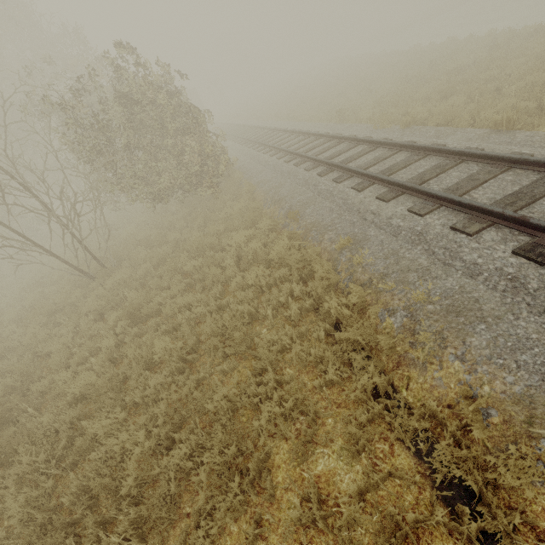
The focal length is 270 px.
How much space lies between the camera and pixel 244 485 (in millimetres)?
3170

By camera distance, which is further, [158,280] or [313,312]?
[158,280]

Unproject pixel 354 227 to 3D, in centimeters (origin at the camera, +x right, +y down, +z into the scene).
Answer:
(176, -96, 585)

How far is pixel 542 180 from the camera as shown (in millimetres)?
4496

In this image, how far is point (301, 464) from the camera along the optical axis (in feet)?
10.9

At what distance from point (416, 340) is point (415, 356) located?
8.7 inches

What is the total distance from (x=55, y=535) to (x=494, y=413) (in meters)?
5.33

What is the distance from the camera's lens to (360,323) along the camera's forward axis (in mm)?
3959

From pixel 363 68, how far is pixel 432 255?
29.5 metres

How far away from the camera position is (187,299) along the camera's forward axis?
6496 mm

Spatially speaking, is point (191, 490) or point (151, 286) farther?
point (151, 286)

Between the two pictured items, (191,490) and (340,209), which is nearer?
(191,490)

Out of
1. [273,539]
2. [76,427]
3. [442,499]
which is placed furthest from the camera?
[76,427]

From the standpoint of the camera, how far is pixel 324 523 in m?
2.80

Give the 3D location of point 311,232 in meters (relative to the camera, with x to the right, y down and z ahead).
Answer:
(0.93, -0.95, 6.52)

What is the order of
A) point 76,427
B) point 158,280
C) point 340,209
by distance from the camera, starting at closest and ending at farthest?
point 76,427, point 340,209, point 158,280

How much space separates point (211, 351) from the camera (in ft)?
16.9

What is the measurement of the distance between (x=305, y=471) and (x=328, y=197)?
6120 millimetres

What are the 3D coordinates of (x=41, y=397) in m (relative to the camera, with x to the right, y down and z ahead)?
(-5.31, 2.86, 6.26)

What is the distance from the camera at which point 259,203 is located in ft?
31.2

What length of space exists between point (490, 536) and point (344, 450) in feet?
4.59

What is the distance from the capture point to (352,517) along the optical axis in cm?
260
